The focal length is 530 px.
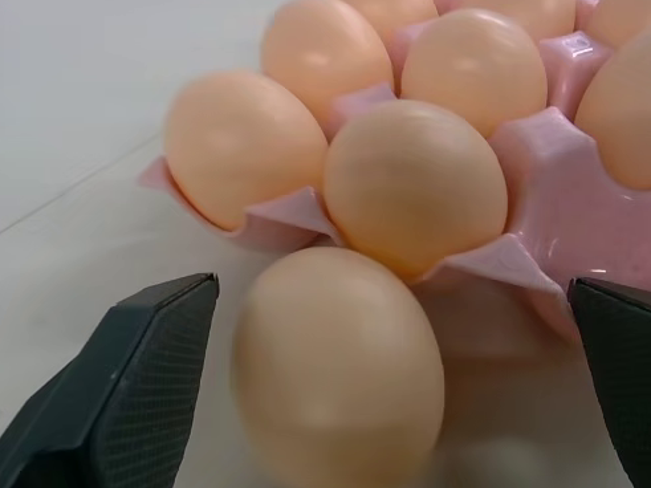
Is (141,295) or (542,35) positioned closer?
(141,295)

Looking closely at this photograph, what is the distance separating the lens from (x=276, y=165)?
0.120 meters

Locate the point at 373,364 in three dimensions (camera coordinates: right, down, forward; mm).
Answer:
(8, 19, 82)

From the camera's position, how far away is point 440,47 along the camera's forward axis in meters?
0.127

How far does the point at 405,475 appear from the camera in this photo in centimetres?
8.3

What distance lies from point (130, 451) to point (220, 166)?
71 millimetres

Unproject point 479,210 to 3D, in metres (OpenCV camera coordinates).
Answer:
(0.030, -0.007, 0.099)

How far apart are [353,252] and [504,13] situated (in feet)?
0.339

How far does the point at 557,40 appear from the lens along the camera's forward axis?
0.466 ft

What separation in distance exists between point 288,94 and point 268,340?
66 mm

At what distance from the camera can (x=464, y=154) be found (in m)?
0.099

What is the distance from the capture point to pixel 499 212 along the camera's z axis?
103 millimetres

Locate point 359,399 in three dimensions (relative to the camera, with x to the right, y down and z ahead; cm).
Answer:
(0.5, 2.4, 8.0)

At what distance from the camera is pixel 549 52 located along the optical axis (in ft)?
0.455

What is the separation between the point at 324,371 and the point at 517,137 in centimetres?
6.9

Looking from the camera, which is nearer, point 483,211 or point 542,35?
point 483,211

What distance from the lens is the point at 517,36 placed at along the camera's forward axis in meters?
0.125

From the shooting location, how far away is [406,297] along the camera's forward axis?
3.68 inches

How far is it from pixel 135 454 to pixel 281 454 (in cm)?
2.6

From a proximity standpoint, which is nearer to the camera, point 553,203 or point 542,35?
point 553,203
